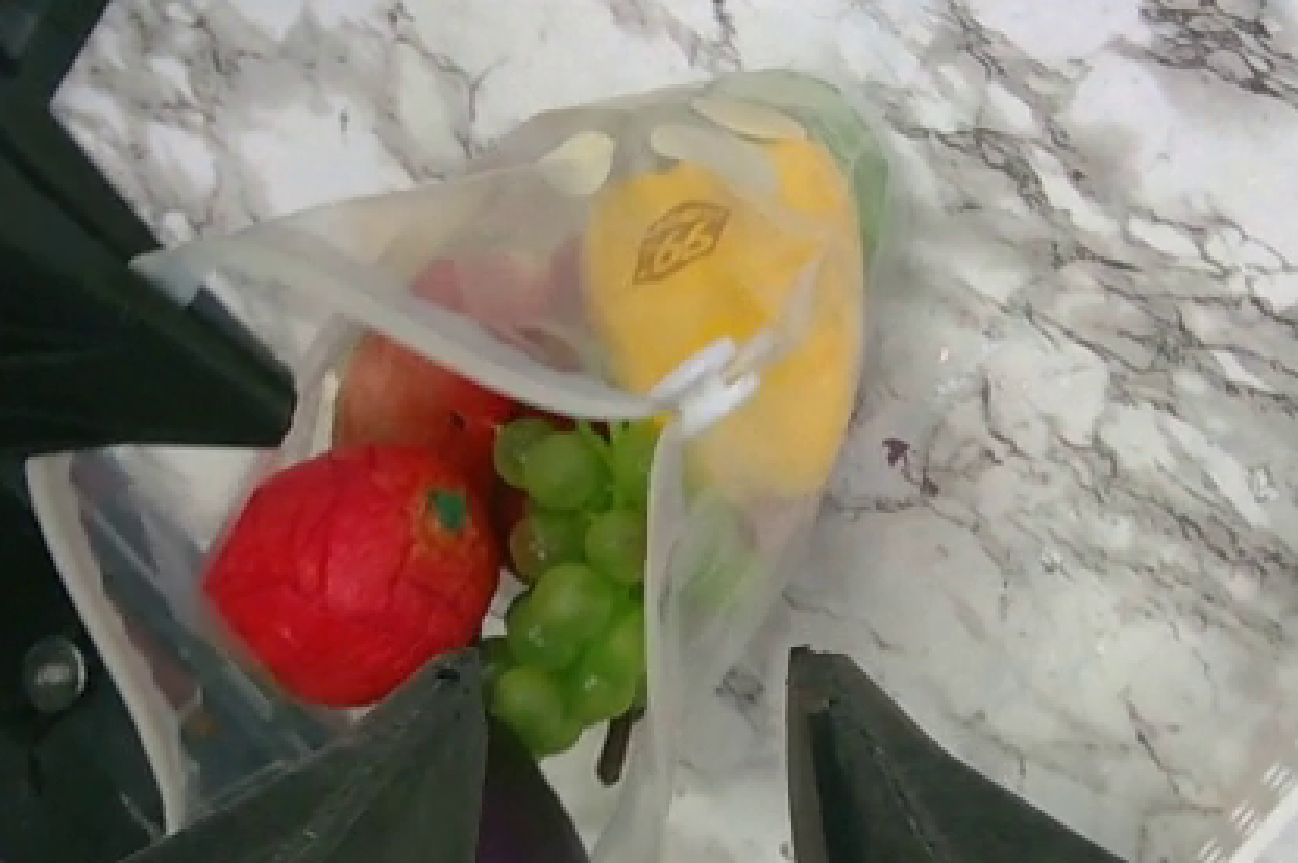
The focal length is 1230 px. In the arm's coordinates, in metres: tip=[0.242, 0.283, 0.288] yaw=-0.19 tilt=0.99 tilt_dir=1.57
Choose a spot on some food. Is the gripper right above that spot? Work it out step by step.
Food: pixel (354, 564)
Spot straight below the gripper: (895, 648)
Offset right in the picture: about -0.102 m
Offset up in the picture: about 0.022 m
Picture right, in the arm's axes = (cos(yaw), sin(yaw)) = (cos(-0.19), sin(-0.19)) = (0.982, -0.189)
Picture up, in the arm's axes = (-sin(yaw), cos(yaw)) = (0.189, 0.982)
Move = offset right * picture right + offset up * picture up = -0.102 * (0.982, -0.189) + 0.022 * (0.189, 0.982) = (-0.096, 0.041) m
New position = tip + move = (0.242, 0.283) + (-0.096, 0.041) = (0.146, 0.324) m
Length of the move = sqrt((-0.096)^2 + 0.041^2) = 0.104 m
Lined up (within 0.02 m)? 0.104 >= 0.02, so no
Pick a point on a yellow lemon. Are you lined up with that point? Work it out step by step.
Yellow lemon: pixel (695, 261)
Spot straight below the gripper: (895, 648)
Offset right in the picture: about -0.021 m
Offset up in the picture: about 0.084 m
Picture right, in the arm's axes = (cos(yaw), sin(yaw)) = (cos(-0.19), sin(-0.19)) = (0.982, -0.189)
Picture up, in the arm's axes = (-sin(yaw), cos(yaw)) = (0.189, 0.982)
Move = offset right * picture right + offset up * picture up = -0.021 * (0.982, -0.189) + 0.084 * (0.189, 0.982) = (-0.005, 0.086) m
New position = tip + move = (0.242, 0.283) + (-0.005, 0.086) = (0.237, 0.369) m
Length of the move = sqrt((-0.005)^2 + 0.086^2) = 0.086 m
Lined up (within 0.02 m)? 0.086 >= 0.02, so no
